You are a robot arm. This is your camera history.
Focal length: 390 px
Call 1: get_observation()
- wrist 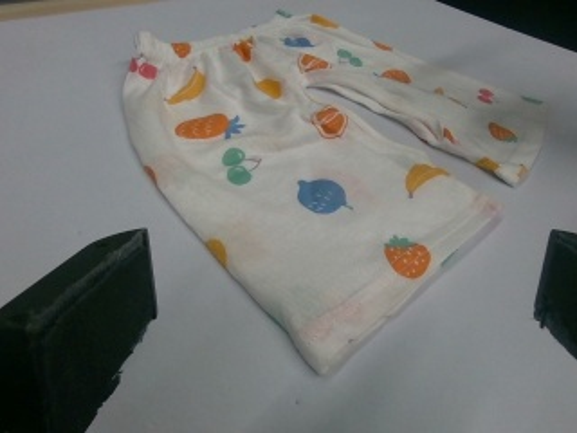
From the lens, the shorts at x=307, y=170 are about 24 centimetres away.
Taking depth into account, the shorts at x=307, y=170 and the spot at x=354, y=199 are 3 centimetres apart.
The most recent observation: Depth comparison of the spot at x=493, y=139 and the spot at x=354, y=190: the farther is the spot at x=493, y=139.
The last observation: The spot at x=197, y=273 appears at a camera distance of 18 centimetres.
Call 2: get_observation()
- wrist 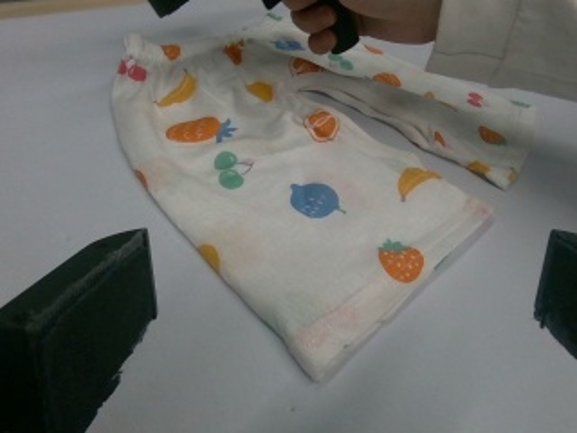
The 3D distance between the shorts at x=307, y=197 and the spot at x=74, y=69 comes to 21 centimetres.
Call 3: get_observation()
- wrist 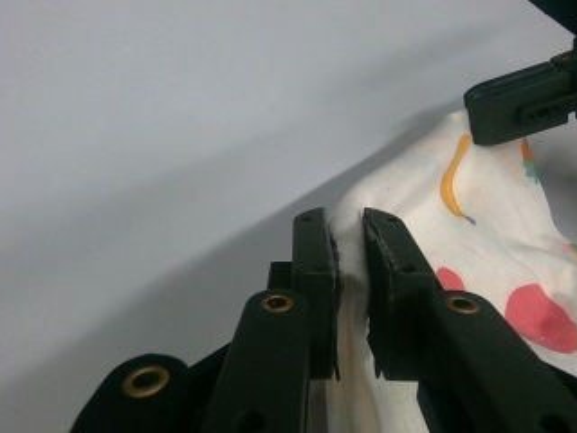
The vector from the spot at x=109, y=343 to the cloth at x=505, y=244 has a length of 16 centimetres.
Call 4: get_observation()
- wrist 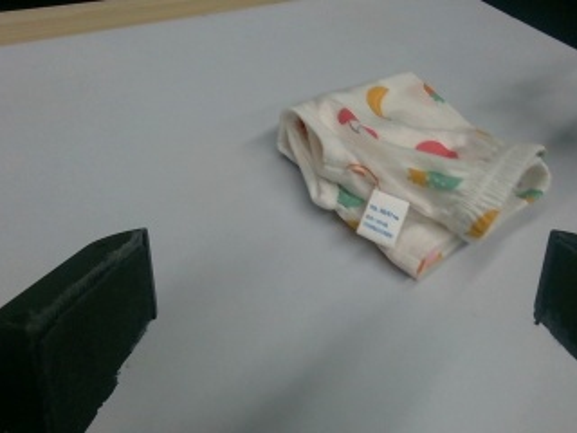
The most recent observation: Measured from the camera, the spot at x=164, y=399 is 15 centimetres away.
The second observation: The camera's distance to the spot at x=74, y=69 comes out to 30 centimetres.
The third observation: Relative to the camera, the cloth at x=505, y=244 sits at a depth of 16 centimetres.
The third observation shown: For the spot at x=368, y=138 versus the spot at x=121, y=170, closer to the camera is the spot at x=121, y=170.
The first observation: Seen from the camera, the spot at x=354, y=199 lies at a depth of 23 centimetres.
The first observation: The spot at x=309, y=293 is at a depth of 18 centimetres.
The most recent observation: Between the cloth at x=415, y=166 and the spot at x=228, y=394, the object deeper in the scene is the cloth at x=415, y=166.
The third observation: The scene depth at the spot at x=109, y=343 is 12 centimetres.
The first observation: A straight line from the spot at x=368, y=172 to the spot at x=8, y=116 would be 22 centimetres long.
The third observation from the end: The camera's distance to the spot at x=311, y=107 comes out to 28 centimetres.
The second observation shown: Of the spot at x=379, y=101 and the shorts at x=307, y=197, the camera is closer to the shorts at x=307, y=197.
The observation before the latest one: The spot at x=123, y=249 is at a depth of 13 centimetres.
